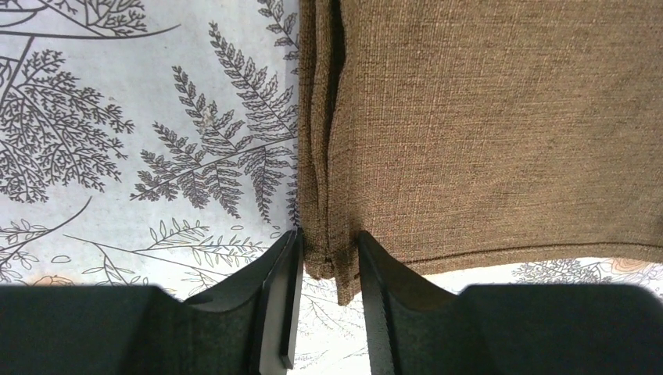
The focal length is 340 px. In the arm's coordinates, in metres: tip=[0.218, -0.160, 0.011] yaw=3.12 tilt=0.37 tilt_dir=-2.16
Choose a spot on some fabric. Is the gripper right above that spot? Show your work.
Fabric: pixel (482, 136)
Spot straight below the gripper: (328, 233)
Offset right in the image ≈ 0.063 m
Offset up in the image ≈ 0.041 m
Image right, in the arm's axes = (cos(yaw), sin(yaw)) = (cos(3.12), sin(3.12)) = (-1.000, 0.022)
Image up, in the arm's axes = (-sin(yaw), cos(yaw)) = (-0.022, -1.000)
Move = offset right × image right + offset up × image up = 0.063 × (-1.000, 0.022) + 0.041 × (-0.022, -1.000) = (-0.064, -0.040) m
Goal = tip + move = (0.218, -0.160) + (-0.064, -0.040) = (0.154, -0.200) m
Distance to move = √((-0.064)² + (-0.040)²) = 0.075 m
Lined up (within 0.02 m)? 0.075 ≥ 0.02, so no
